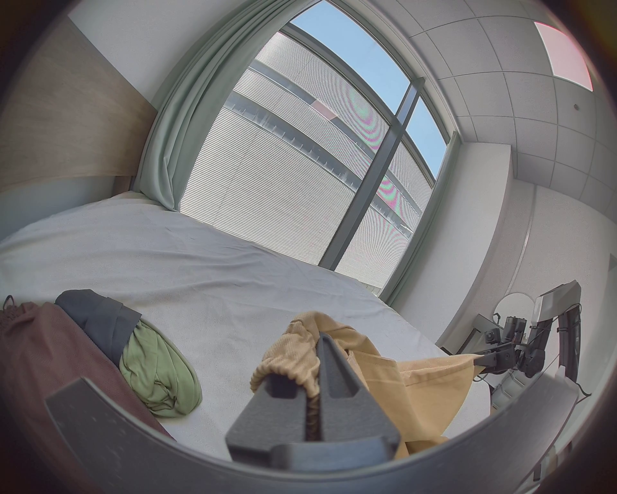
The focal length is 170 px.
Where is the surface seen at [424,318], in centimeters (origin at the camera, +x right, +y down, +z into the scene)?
(135.4, 81.7, 160.6)

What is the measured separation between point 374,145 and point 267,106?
1.055 meters

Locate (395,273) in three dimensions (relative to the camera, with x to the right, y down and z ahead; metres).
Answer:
(1.078, 0.313, 1.892)

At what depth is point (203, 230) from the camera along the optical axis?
2.611 ft

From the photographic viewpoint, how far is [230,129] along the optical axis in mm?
850

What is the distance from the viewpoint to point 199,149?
0.740m

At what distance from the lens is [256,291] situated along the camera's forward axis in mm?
543

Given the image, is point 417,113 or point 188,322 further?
point 417,113

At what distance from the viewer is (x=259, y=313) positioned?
43.9 centimetres

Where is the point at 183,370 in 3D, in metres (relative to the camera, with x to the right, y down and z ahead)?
(-0.181, 0.177, 0.171)

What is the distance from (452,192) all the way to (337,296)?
2111mm

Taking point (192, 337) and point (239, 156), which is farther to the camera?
point (239, 156)

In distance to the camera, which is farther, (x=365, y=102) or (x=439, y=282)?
(x=439, y=282)

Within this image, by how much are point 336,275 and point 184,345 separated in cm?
126.2

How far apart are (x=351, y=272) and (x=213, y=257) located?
135.5cm

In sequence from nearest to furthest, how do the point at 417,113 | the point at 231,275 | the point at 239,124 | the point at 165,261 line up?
the point at 165,261, the point at 231,275, the point at 239,124, the point at 417,113

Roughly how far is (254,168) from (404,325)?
4.774ft

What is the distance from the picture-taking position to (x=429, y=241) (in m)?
1.798

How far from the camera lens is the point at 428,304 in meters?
1.618

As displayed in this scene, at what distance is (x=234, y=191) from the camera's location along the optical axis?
3.326 ft

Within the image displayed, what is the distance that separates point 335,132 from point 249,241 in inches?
43.44

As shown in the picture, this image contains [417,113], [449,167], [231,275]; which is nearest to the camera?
[231,275]

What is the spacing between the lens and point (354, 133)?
1273 millimetres
